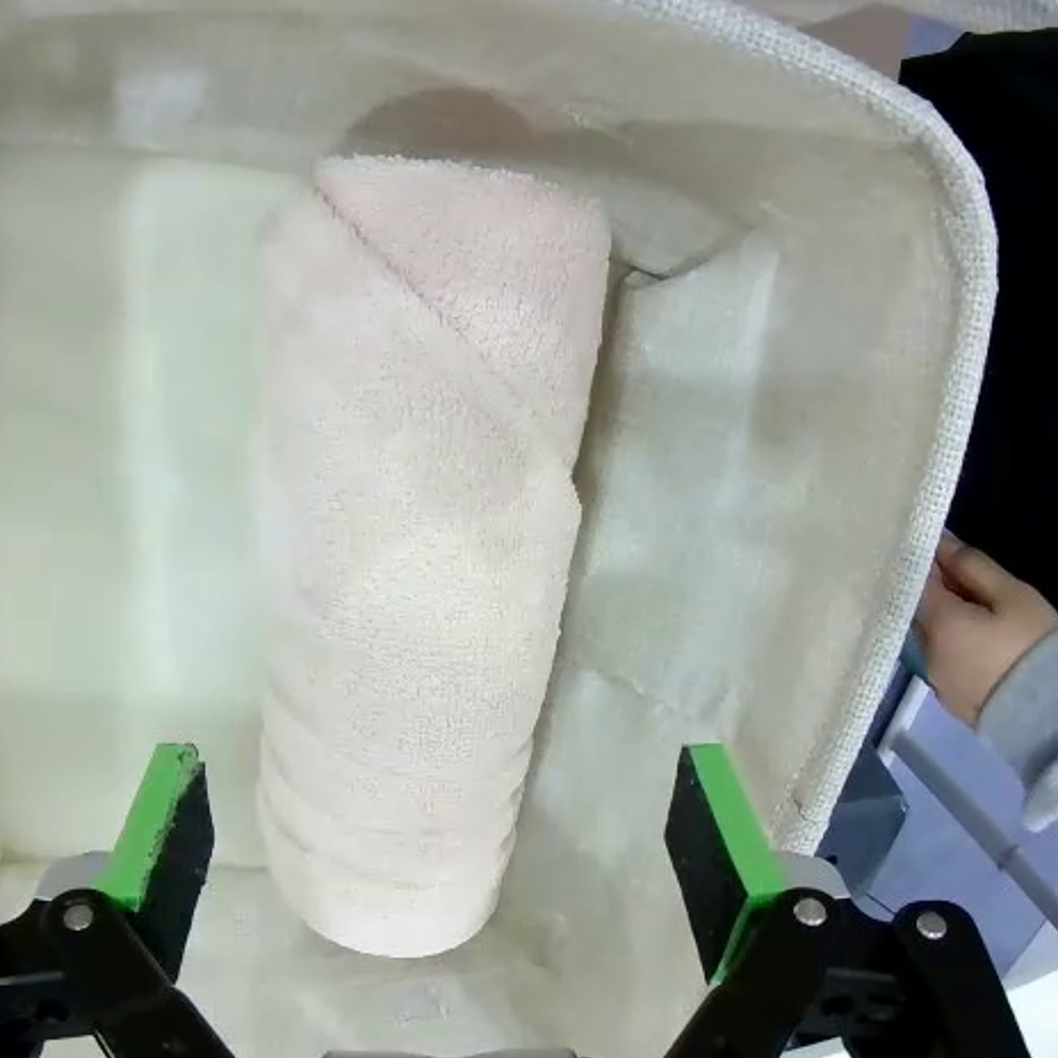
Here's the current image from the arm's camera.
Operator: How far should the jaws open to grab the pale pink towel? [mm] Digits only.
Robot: 68
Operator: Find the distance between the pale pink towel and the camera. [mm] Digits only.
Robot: 170
